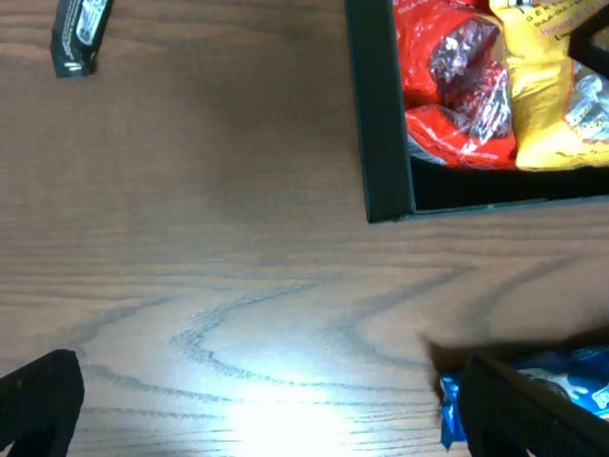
**Relative to the Oreo packet at 81,27, is steering to the right a move away from or toward it?
(A) toward
(B) away from**
(B) away from

**If the robot must leave behind whichever item appears nearer the top of the photo, which of the Oreo packet at 81,27 or the yellow packet at 584,126 does it take?
(A) the Oreo packet
(B) the yellow packet**
(B) the yellow packet

**Someone behind the camera is looking at the Oreo packet at 81,27. Which way should they turn their head to see the yellow packet at 584,126, right or left?
(A) left
(B) right**
(B) right

**If you crop this photo a little at a time from the bottom edge, which of the yellow packet at 584,126 or the Oreo packet at 81,27 gets cut off first?
(A) the yellow packet
(B) the Oreo packet**
(A) the yellow packet

